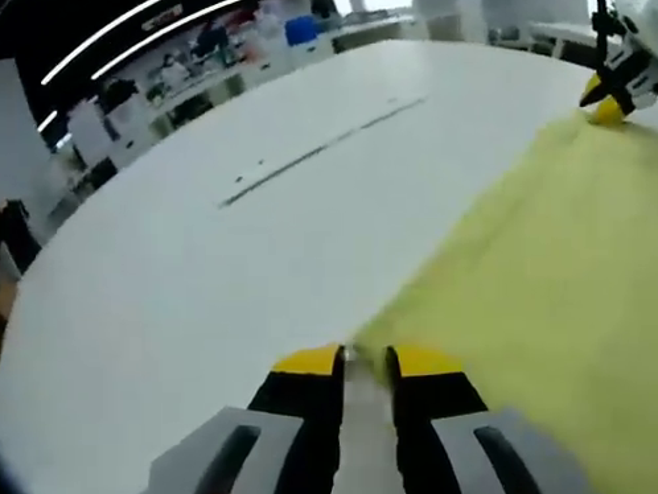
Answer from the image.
Operator: Which is further into the scene, the spot at pixel column 525, row 172 or the white desk at pixel column 234, row 247? Reply in plain English.
Robot: The white desk at pixel column 234, row 247, it's more distant.
Operator: Tell me the distance between the camera and the spot at pixel column 254, row 246. Reply in plain English.
Robot: Around 212 millimetres.
Operator: Which one is less deep in the scene, the spot at pixel column 313, row 4 or the spot at pixel column 501, row 315? Reply in plain English.
Robot: It's the spot at pixel column 501, row 315.
Operator: From where this photo was taken, how far away is the spot at pixel column 144, row 149? Reply in plain English.
Robot: The camera is 1635 millimetres from the spot at pixel column 144, row 149.
Operator: How far is the white desk at pixel column 234, row 247 located from the spot at pixel column 334, row 173? Reply in plain English.
Robot: 109 millimetres or so.
Operator: Is the spot at pixel column 334, row 173 nearer to the point the photo was taken from than the spot at pixel column 358, row 66?
Robot: yes
